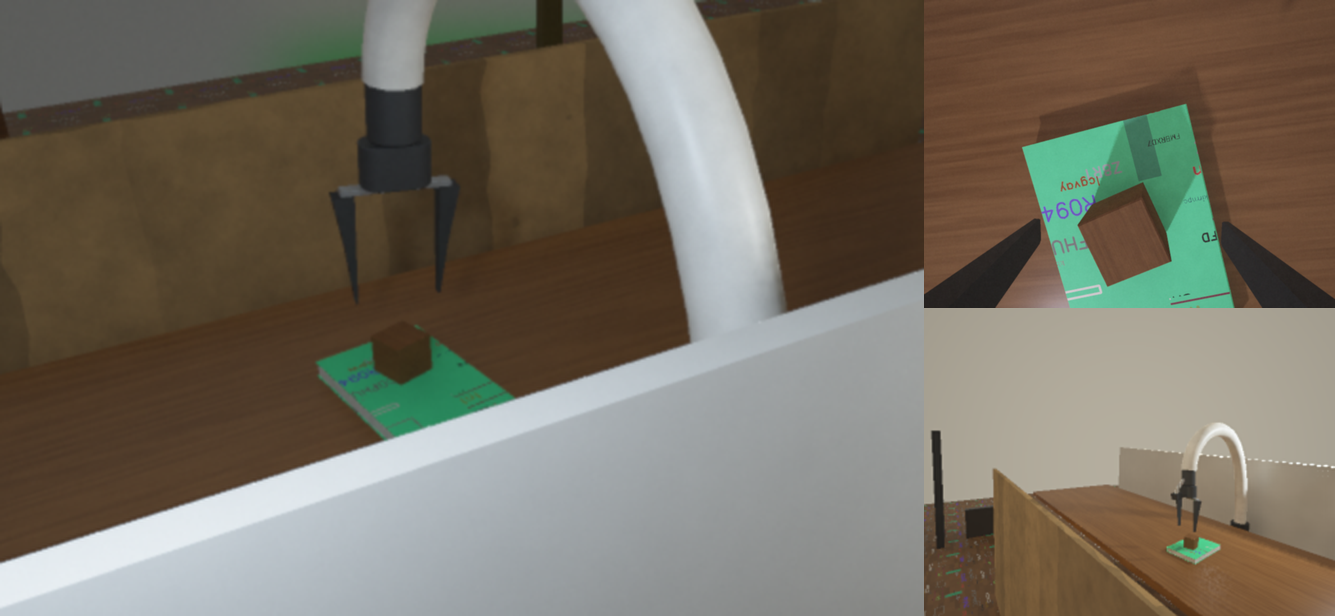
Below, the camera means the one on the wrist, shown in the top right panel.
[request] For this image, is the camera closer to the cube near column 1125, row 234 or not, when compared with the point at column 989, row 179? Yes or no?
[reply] Yes.
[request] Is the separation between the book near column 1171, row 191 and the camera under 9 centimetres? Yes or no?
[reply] No.
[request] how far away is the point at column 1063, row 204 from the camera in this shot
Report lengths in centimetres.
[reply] About 19.8 centimetres from the camera.
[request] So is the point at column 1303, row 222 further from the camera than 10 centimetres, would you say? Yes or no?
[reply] Yes.
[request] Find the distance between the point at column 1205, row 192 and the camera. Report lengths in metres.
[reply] I'd say 0.190 metres.
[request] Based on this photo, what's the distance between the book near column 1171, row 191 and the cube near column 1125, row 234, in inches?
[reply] It comes to 2.2 inches.
